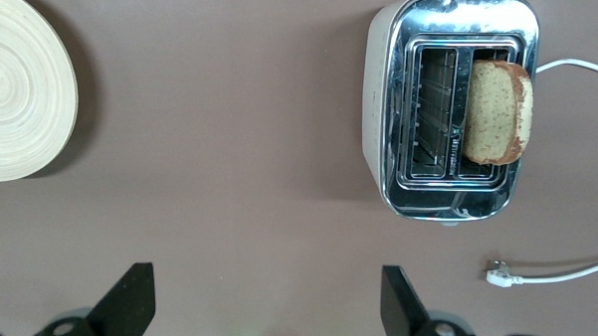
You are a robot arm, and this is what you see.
<question>Figure out whether the bread lies left or right of the hand.</question>
<answer>From the hand's current position, the bread is to the right.</answer>
<question>For the TCP to reach the toaster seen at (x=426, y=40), what translation is needed in the TCP frame? A rough figure will do.</question>
<answer>The displacement from the fingertips to the toaster in the end-effector frame is 140 mm to the right, 126 mm up and 230 mm forward.</answer>
<question>Up or down relative to the camera picture to get the arm pointing at the bread?</question>
<answer>In the camera picture, the jaws need to travel toward the bread by going up.</answer>
<question>Would moving the gripper 100 mm in its pointing direction leave it still before the bread? True or false?</question>
<answer>true</answer>
